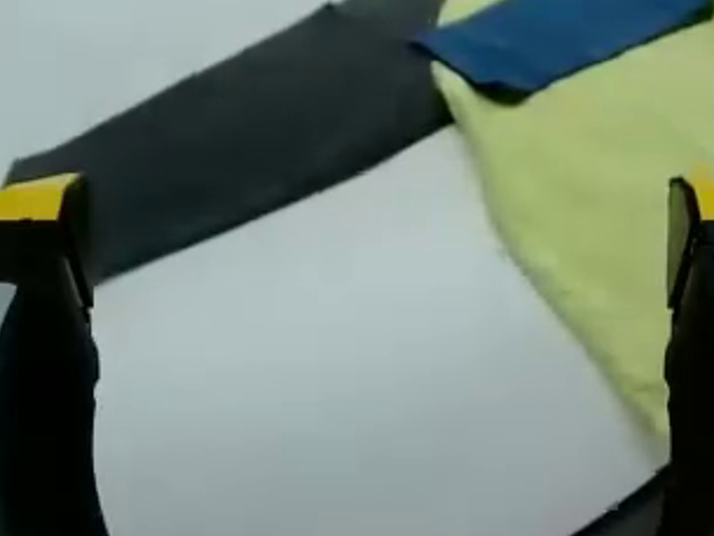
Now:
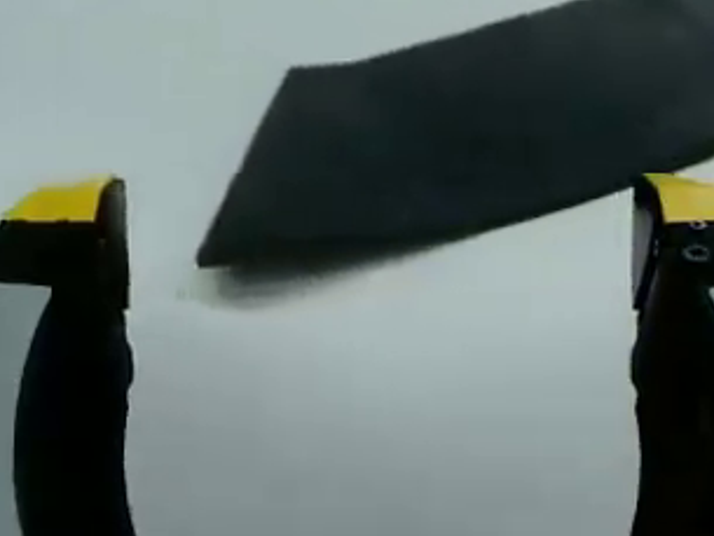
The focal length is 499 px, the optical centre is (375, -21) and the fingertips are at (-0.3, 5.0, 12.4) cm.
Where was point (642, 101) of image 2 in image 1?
[307, 130]
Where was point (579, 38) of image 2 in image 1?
[248, 83]
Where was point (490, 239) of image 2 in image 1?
[162, 277]
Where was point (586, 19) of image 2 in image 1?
[256, 63]
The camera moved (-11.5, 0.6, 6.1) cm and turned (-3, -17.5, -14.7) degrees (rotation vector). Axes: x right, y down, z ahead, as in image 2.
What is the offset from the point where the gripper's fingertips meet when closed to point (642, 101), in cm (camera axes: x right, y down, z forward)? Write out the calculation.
In image 1: (307, 130)
Lens distortion: too large to triangulate
Depth by eye: about 23.1 cm
Right of the camera: about 14.1 cm
Down from the camera: about 6.5 cm
Offset = (right, down, depth) - fingertips = (14.1, 6.5, 23.1) - (-0.3, 5.0, 12.4) = (14.4, 1.5, 10.7) cm
Between the fingers? no
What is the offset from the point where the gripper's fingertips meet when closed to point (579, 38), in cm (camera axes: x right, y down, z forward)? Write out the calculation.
In image 1: (248, 83)
Lens distortion: too large to triangulate
Depth by eye: about 27.1 cm
Right of the camera: about 11.8 cm
Down from the camera: about 3.4 cm
Offset = (right, down, depth) - fingertips = (11.8, 3.4, 27.1) - (-0.3, 5.0, 12.4) = (12.1, -1.6, 14.7) cm
Between the fingers? no
